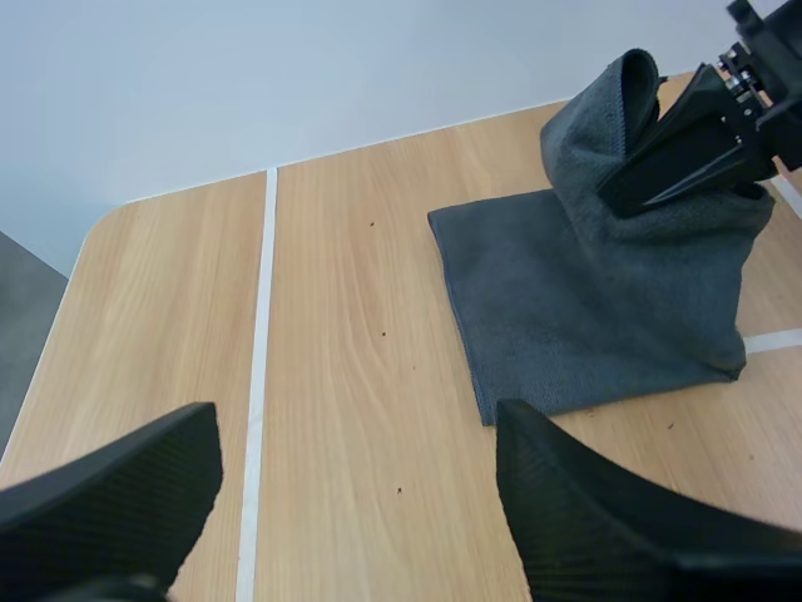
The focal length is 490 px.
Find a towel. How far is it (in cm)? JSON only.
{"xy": [589, 302], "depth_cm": 35.3}
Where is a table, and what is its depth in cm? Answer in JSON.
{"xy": [107, 231], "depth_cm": 52.8}
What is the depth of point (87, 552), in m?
0.073
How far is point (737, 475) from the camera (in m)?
0.285
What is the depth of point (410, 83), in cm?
47.1
